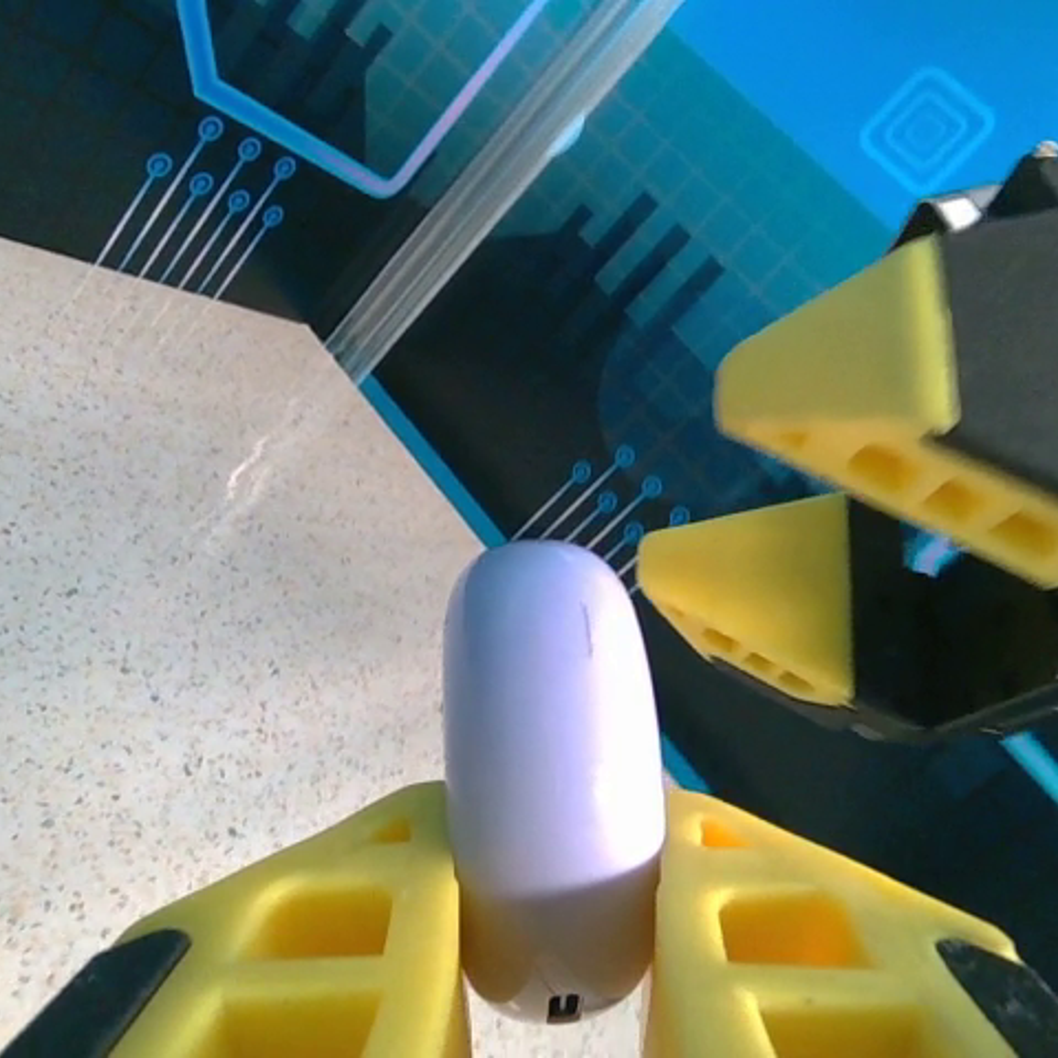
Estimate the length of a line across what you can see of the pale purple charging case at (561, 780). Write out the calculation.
Actual size ≈ 1.9 cm
Endpoints: (445, 786), (663, 775)
Size in the image = √((663 - 445)² + (786 - 775)²) = 218 px
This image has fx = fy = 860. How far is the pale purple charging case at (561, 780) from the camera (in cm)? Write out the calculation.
Depth = focal length · actual size / size in the image = 860 · 1.9 / 218 = 7.5 cm
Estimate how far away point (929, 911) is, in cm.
6.5
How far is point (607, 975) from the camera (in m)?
0.07
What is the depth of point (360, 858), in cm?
7.3
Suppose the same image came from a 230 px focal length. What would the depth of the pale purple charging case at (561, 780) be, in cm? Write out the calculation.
Depth = focal length · actual size / size in the image = 230 · 1.9 / 218 = 2.0 cm
